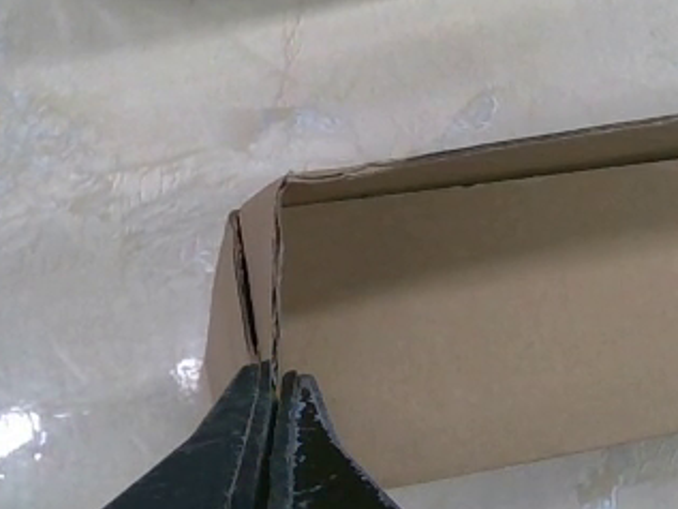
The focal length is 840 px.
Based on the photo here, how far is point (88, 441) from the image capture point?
0.33m

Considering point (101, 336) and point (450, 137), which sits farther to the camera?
point (450, 137)

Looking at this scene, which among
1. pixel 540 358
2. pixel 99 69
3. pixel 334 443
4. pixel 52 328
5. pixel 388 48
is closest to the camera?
pixel 334 443

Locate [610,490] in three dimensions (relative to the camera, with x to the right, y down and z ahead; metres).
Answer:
(0.116, 0.101, 0.357)

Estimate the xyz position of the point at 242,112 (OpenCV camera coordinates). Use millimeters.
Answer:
(-43, -64, 372)

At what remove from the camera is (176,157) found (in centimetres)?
36.1

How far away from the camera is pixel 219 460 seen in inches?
3.90

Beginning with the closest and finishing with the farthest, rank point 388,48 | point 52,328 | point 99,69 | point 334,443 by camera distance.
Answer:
point 334,443 → point 52,328 → point 99,69 → point 388,48

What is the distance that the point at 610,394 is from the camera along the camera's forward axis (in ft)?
0.57

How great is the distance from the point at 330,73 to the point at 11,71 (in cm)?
14.1

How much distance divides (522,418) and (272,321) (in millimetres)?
57

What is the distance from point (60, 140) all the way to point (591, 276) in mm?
251

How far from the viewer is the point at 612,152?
7.20 inches

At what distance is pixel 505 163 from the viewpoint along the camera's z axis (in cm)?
17.8

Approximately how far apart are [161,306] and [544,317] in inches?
8.00

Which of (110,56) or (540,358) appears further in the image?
(110,56)

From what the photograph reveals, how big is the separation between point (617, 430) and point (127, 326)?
22.0 centimetres

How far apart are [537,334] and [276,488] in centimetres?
9.8

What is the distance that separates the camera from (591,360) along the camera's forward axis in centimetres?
17.6

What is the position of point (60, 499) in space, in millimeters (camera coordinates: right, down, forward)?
(-107, 94, 318)

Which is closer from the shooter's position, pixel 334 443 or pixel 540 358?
pixel 334 443

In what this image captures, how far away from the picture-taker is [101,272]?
0.34 meters

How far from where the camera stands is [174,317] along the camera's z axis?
0.34 metres
